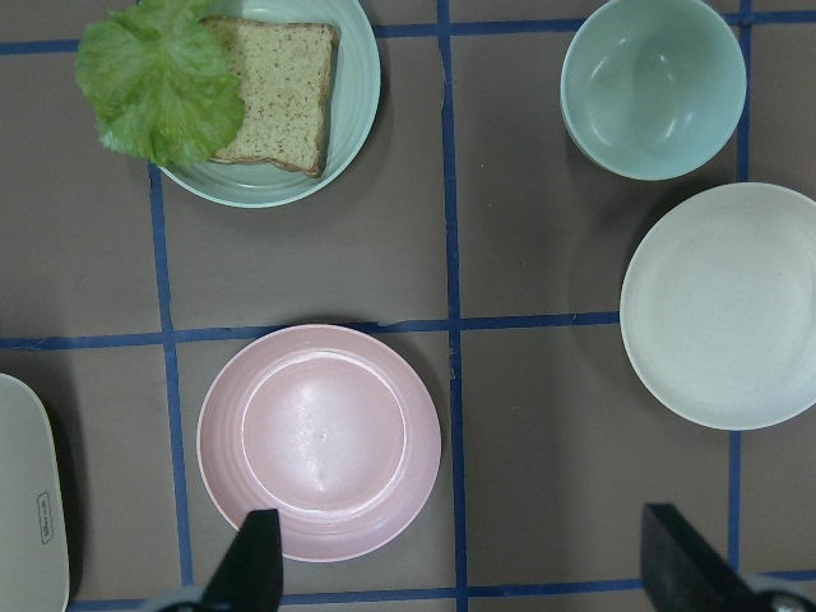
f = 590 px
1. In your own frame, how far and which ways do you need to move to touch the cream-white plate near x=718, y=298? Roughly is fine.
243 mm to the right, 27 mm up and 344 mm forward in the hand's frame.
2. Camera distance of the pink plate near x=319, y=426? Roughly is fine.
I'd estimate 511 mm.
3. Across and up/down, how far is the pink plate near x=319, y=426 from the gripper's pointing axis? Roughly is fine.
Aligning the claw with the pink plate near x=319, y=426 in the gripper's frame takes 95 mm to the left and 84 mm down.
